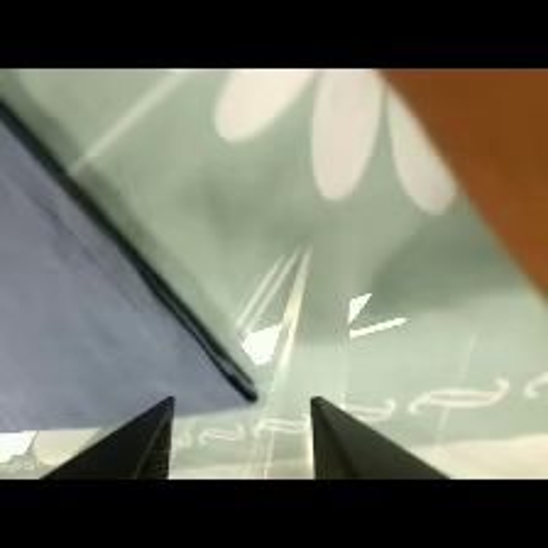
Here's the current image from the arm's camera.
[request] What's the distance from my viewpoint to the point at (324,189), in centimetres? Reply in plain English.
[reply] Along the camera's viewing axis, the point at (324,189) is 14.7 cm out.
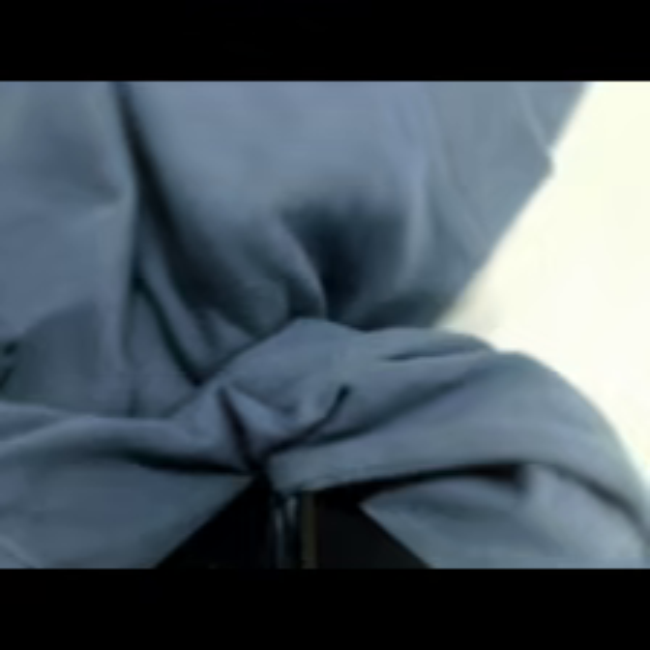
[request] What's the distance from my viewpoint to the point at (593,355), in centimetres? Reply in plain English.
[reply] Along the camera's viewing axis, the point at (593,355) is 18.0 cm out.
